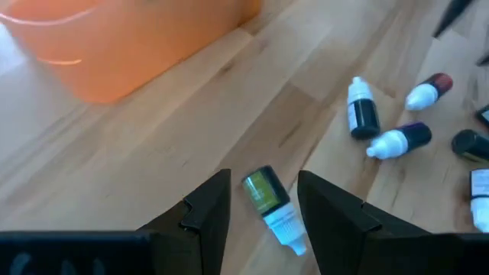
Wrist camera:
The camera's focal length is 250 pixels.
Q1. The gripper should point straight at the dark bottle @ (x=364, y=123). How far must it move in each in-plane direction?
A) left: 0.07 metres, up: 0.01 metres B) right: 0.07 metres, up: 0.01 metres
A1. B)

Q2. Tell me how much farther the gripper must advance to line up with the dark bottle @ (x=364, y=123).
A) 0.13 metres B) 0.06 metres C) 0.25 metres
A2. B)

